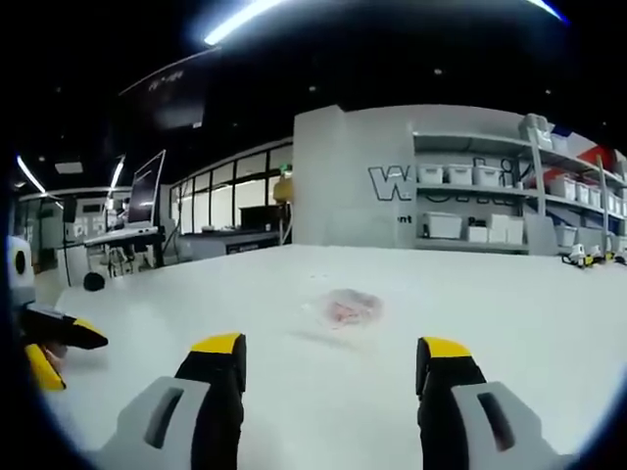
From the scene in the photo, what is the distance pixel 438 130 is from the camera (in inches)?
87.06

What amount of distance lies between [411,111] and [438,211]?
1.48m

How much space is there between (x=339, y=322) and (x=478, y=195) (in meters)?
2.79

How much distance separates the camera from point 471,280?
1.330ft

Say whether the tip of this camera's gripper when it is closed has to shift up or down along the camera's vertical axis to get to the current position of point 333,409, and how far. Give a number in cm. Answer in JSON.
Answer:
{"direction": "down", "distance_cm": 6.9}

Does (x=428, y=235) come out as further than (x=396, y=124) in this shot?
No

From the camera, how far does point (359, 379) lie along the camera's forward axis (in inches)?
6.05

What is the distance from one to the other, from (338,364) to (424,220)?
2420mm

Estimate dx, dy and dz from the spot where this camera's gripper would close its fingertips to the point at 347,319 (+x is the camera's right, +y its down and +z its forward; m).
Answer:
(0.017, 0.045, 0.136)

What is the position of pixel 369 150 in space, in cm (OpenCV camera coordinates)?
(60.0, -130.4, 261.3)

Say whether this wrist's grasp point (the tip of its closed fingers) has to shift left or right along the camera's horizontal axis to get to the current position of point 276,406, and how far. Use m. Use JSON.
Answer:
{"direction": "left", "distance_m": 0.049}

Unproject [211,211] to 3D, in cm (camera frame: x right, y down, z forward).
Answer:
(-292.4, -84.9, 461.9)

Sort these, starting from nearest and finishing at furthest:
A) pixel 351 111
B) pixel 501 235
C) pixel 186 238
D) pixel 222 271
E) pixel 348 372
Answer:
1. pixel 348 372
2. pixel 222 271
3. pixel 501 235
4. pixel 186 238
5. pixel 351 111

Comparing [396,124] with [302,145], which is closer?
[396,124]

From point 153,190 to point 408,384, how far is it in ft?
2.38

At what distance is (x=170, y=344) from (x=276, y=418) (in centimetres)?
16.6

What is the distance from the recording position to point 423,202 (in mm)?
2436

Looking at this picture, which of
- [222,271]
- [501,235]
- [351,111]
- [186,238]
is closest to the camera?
[222,271]

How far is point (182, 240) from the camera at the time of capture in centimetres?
219.9

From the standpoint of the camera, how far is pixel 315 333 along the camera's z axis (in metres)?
0.24

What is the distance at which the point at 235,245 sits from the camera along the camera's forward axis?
7.318 ft

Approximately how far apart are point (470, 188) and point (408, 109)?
1519mm

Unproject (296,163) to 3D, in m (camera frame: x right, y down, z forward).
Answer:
(-0.446, -1.209, 2.884)

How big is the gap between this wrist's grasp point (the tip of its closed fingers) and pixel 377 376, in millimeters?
78

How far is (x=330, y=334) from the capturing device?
0.779ft

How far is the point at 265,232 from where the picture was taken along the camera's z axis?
8.652 feet

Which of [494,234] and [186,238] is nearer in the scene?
[494,234]
